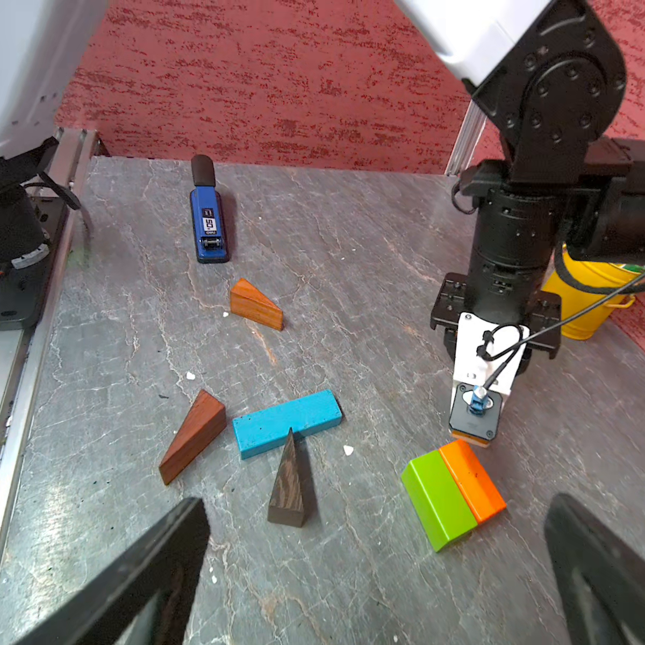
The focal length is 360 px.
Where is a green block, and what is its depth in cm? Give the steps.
Pixel: (446, 518)
Edge pixels: (416, 510), (458, 488)
Size in pixels = √((458 − 416)² + (510 − 488)²) = 47 px
Physical size ≈ 3.8 cm
Distance from the camera = focal length × physical size / size in pixels = 360 × 3.8 / 47 = 29.1 cm
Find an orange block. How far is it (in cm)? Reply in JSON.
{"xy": [486, 502], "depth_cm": 28.8}
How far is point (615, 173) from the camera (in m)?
0.21
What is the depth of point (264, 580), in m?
0.25
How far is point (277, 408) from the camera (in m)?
0.32
